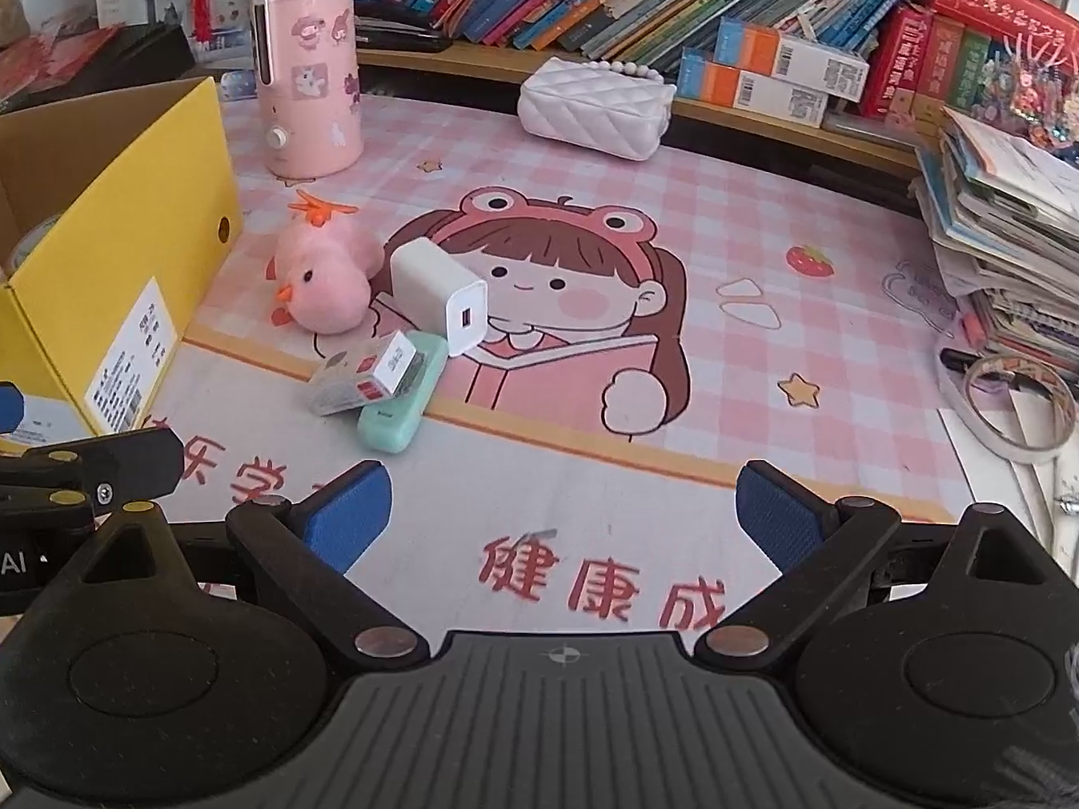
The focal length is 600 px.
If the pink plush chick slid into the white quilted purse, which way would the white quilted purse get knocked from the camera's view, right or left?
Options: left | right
right
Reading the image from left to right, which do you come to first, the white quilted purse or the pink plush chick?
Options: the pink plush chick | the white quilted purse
the pink plush chick
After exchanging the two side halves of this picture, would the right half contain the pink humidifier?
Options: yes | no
yes
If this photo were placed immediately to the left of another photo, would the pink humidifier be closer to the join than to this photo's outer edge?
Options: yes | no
no
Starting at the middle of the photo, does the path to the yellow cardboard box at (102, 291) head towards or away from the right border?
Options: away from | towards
away from
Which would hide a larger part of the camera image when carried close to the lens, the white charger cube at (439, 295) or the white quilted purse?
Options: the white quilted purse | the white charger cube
the white quilted purse
